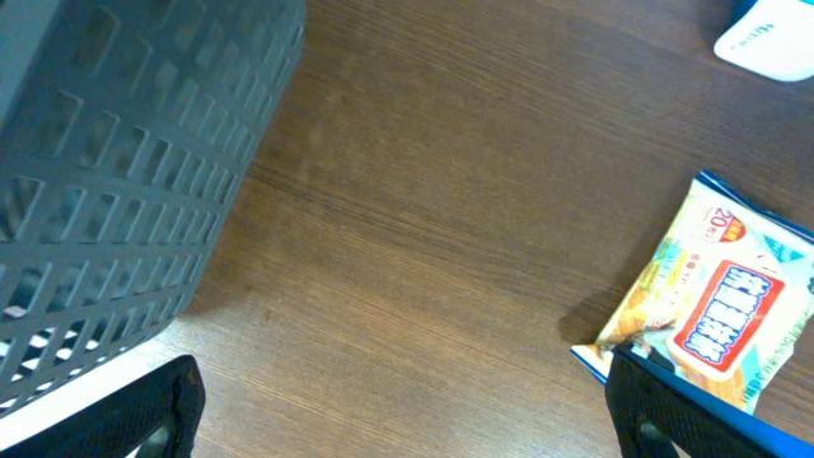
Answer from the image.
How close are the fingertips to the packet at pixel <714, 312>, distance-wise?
15.0 in away.

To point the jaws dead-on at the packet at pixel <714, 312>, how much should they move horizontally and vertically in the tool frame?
Move 10.6 in to the right and 5.9 in down.

